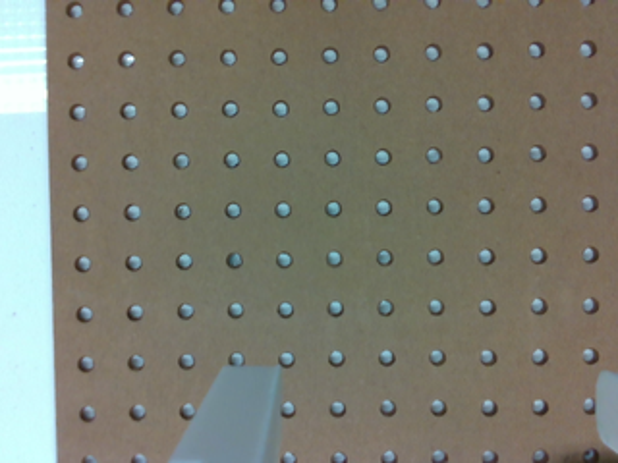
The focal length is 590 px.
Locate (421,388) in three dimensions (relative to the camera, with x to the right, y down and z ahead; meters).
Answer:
(0.056, 0.080, 0.300)

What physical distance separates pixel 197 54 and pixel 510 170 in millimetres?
166

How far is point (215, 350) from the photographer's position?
30.2 centimetres

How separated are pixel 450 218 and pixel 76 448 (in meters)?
0.223

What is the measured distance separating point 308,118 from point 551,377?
17.8 cm

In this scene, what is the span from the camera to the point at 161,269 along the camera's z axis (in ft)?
0.988

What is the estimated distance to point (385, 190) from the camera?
298 mm

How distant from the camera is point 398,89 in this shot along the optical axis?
29.6 cm

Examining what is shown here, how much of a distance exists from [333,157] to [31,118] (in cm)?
15.4

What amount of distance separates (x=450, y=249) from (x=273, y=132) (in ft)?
0.352

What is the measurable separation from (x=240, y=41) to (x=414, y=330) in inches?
6.67

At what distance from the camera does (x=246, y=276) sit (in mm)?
300

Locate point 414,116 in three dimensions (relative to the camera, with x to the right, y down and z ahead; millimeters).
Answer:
(52, -57, 296)

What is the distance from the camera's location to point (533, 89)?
0.295 meters

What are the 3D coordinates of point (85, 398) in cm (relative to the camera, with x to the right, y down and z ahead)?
(-11.4, 8.6, 30.4)

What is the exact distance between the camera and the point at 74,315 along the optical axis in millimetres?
303

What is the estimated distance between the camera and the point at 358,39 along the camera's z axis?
296 millimetres

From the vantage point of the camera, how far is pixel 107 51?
29.9 cm
